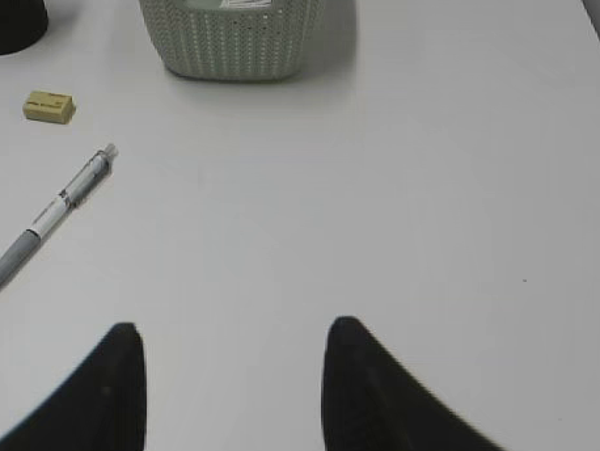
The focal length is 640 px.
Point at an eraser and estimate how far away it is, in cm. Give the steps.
Pixel: (43, 106)
Opposite edges: (25, 104), (73, 110)
Apparent size = √((73 − 25)² + (110 − 104)²) = 48 px
True size ≈ 3.6 cm
Depth = focal length × true size / apparent size = 640 × 3.6 / 48 = 48.0 cm
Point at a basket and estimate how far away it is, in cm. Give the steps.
Pixel: (206, 41)
Opposite edges: (143, 13), (321, 13)
Apparent size = 321 − 143 = 178 px
True size ≈ 13.4 cm
Depth = focal length × true size / apparent size = 640 × 13.4 / 178 = 48.2 cm
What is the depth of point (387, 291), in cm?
40.3
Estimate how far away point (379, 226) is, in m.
0.435
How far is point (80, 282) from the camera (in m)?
0.410
